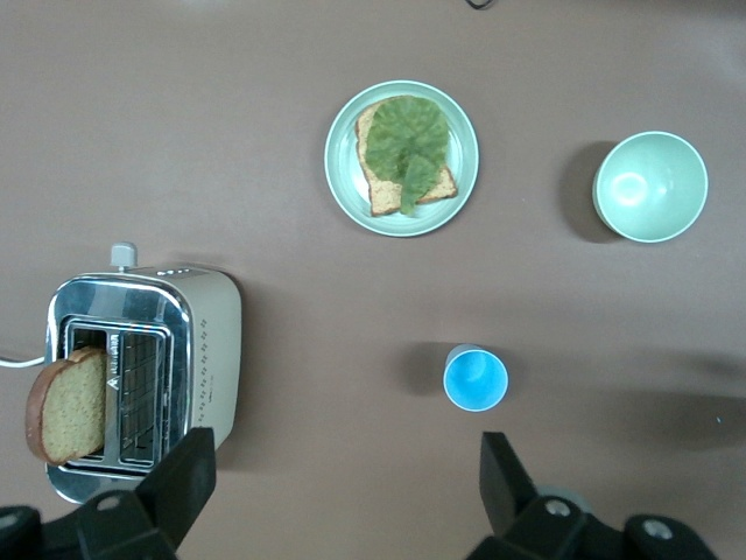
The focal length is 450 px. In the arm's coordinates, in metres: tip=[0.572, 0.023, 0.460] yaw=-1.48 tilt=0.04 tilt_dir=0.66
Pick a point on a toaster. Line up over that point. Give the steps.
Toaster: pixel (146, 366)
Spot straight below the gripper: (378, 312)
Offset right in the image ≈ -0.264 m
Offset up in the image ≈ -0.044 m
Image right, in the arm's axes = (cos(yaw), sin(yaw)) = (cos(-1.48), sin(-1.48)) = (0.091, -0.996)
Image up, in the arm's axes = (-sin(yaw), cos(yaw)) = (0.996, 0.091)
Move = offset right × image right + offset up × image up = -0.264 × (0.091, -0.996) + (-0.044) × (0.996, 0.091) = (-0.068, 0.259) m
Goal = tip + move = (0.572, 0.023) + (-0.068, 0.259) = (0.504, 0.282) m
Length of the move = √((-0.068)² + 0.259²) = 0.268 m
Lined up before the move (within 0.02 m)? 0.268 ≥ 0.02, so no
